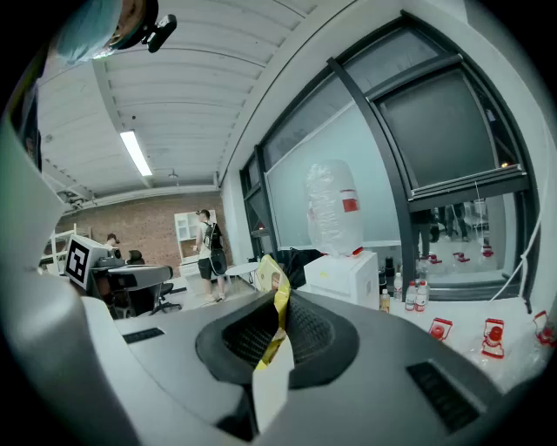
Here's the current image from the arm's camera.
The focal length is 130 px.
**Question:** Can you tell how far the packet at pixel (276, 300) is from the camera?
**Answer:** 0.09 m

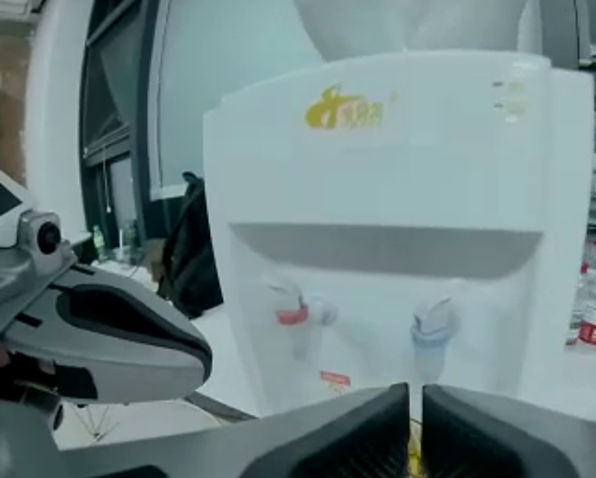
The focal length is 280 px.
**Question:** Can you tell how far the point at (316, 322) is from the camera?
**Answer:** 0.27 m

